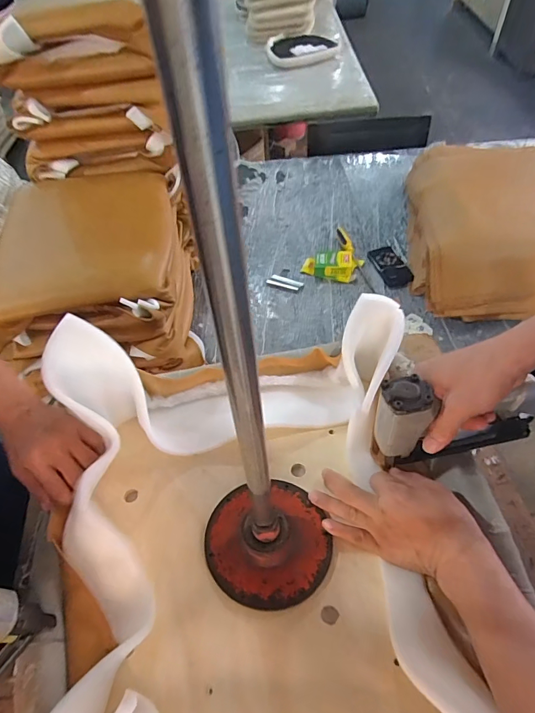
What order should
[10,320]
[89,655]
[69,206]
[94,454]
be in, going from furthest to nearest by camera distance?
1. [69,206]
2. [10,320]
3. [94,454]
4. [89,655]

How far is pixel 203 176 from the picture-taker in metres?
0.148

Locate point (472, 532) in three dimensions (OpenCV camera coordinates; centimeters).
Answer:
(20.4, 17.7, 41.0)

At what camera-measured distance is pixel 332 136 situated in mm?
1807

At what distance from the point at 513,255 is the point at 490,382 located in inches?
33.38

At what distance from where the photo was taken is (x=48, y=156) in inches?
44.42

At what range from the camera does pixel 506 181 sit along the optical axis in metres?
1.271

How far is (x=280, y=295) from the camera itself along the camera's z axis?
126.0cm

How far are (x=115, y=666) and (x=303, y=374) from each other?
1.340 ft

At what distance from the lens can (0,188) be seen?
1838 mm

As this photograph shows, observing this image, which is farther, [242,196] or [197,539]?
[242,196]

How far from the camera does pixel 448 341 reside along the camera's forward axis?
1.085 m

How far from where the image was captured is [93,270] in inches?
38.22

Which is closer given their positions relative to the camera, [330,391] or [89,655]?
[89,655]

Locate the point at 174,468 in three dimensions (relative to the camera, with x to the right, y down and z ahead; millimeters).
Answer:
(-127, 154, 550)

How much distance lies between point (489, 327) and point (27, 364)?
45.63 inches

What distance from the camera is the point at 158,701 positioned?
14.69 inches

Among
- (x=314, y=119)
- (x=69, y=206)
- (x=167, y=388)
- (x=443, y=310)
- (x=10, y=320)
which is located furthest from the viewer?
(x=314, y=119)

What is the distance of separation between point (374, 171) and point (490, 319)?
2.659 feet

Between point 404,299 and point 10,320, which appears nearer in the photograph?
point 10,320

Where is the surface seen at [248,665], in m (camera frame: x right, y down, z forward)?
(-0.019, 0.316, 0.399)

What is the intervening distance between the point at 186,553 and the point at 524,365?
40.7 cm

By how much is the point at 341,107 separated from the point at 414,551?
2.594 metres
